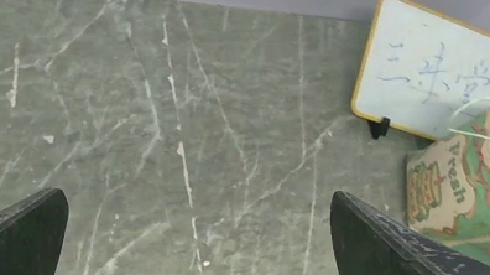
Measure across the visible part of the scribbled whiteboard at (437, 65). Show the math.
Physical size ~ 20.9 cm
Endpoints: (416, 134), (452, 19)
Size in the image = sqrt((452 - 416)**2 + (134 - 19)**2) = 121 px
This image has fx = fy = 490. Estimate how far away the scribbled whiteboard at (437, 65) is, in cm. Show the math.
Depth = focal length * physical size / size in the image = 490 * 20.9 / 121 = 84.6 cm
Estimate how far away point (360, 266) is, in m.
0.117
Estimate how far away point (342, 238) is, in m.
0.135
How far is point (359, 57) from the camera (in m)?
0.913
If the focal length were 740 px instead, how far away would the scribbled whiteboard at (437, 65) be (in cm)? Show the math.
Depth = focal length * physical size / size in the image = 740 * 20.9 / 121 = 127.8 cm
